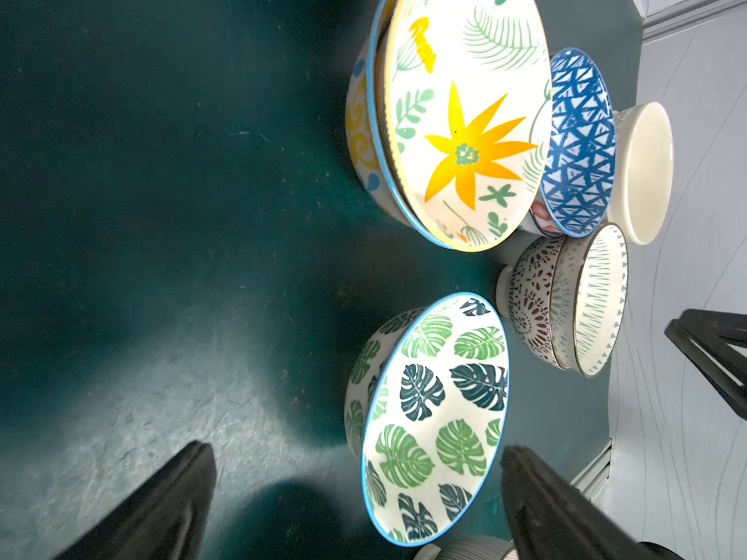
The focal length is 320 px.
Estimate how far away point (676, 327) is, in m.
0.266
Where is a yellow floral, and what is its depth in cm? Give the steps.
Location: (474, 147)
Opposite edges: (467, 205), (488, 107)
Size in the image = √((488 - 467)² + (205 - 107)²) = 100 px
Actual size ≈ 5.5 cm
Distance from the camera = focal length · actual size / size in the image = 320 · 5.5 / 100 = 17.6 cm
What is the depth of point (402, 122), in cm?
17.1
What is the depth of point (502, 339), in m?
0.196
